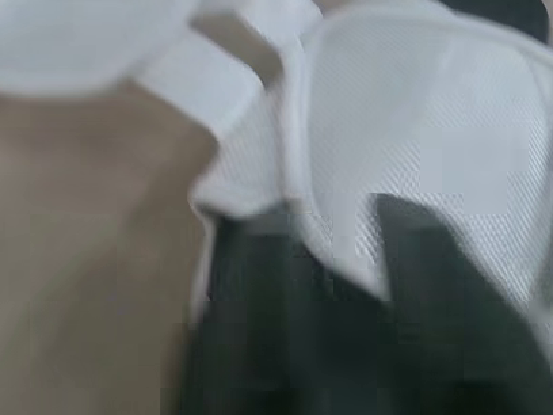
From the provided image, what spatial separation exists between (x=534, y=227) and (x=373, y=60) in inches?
2.47

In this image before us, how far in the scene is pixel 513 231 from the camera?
0.445 feet

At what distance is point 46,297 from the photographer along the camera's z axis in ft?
0.493

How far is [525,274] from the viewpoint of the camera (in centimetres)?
13.2

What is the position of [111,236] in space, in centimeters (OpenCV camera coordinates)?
(-4.8, 0.9, 15.9)

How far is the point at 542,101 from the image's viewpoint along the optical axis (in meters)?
0.154

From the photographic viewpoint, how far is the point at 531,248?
0.135 meters

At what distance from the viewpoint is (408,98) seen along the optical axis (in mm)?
145

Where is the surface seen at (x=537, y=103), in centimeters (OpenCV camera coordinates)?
(7.6, -3.0, 15.3)

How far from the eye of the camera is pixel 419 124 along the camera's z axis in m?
0.141

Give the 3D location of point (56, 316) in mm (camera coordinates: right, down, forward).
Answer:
(-60, 30, 148)

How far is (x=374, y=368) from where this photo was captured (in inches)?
3.05

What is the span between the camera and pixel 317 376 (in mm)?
68

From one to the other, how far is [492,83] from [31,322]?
0.476ft
